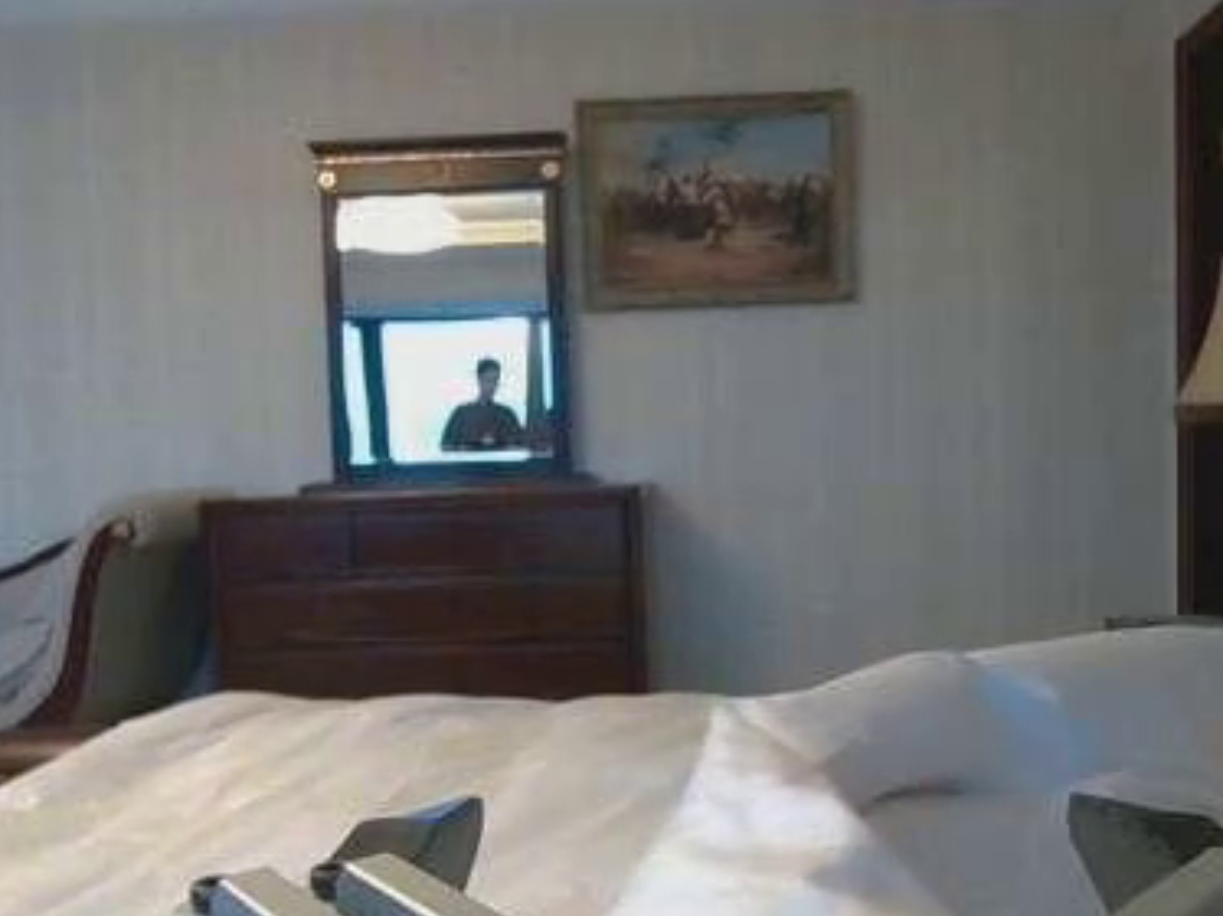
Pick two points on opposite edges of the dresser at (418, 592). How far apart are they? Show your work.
Actual span ≈ 111.7 cm
Endpoints: (215, 597), (643, 588)
Span in pixels = √((643 − 215)² + (597 − 588)²) = 428 px
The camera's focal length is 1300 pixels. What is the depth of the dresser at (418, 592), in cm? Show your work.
Depth = focal length × actual span ÷ span in pixels = 1300 × 111.7 ÷ 428 = 339.3 cm
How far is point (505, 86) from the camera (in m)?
3.728
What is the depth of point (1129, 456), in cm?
377.2
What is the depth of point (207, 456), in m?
3.808
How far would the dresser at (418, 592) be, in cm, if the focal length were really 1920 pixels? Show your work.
Depth = focal length × actual span ÷ span in pixels = 1920 × 111.7 ÷ 428 = 501.1 cm
